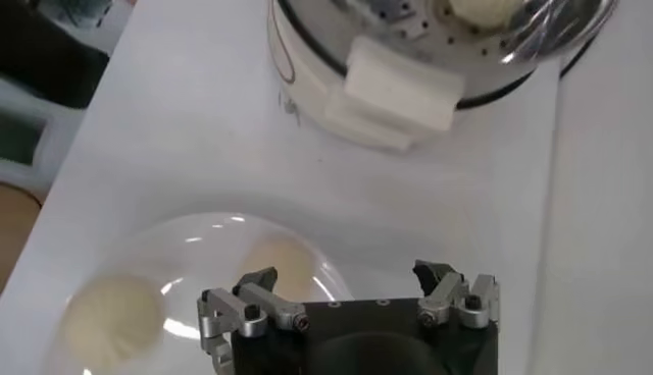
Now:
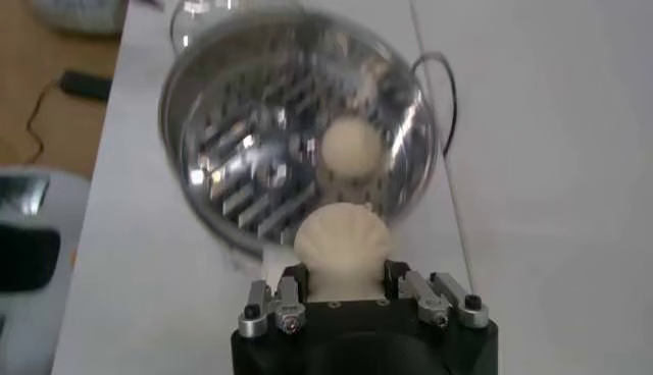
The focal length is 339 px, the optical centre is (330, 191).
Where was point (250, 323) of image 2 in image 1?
on the gripper
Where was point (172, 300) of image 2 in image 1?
[212, 121]
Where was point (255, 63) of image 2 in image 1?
out of view
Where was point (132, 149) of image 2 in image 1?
out of view
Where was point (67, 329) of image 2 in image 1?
[96, 111]
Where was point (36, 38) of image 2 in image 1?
out of view
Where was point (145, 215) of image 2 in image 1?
[206, 22]
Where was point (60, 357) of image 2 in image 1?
[83, 135]
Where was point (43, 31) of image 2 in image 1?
out of view
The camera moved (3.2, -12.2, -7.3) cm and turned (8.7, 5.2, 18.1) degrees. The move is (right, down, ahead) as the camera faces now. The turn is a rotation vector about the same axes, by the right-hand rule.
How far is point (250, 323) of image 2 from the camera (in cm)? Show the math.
Match in image 1: it moves with the camera, so can't triangulate
Depth by eye ≈ 14.0 cm
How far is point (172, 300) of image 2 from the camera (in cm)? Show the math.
Match in image 1: (212, 121)
Lens distortion: small
Without the rotation = (212, 121) rotated by (-8.7, -5.2, -18.1) degrees = (170, 217)
Shift in y = 217 - 300 = -83 px
Pixels from centre = 217 - 191 = 26 px
Depth = (focal length × move down - pixels from centre × move ahead) / shift = (339 × (-12.2) - 26 × (-7.3)) / (-83) = (-4135.8 - (-189.8)) / (-83) = -3946 / (-83) = 47.5 cm
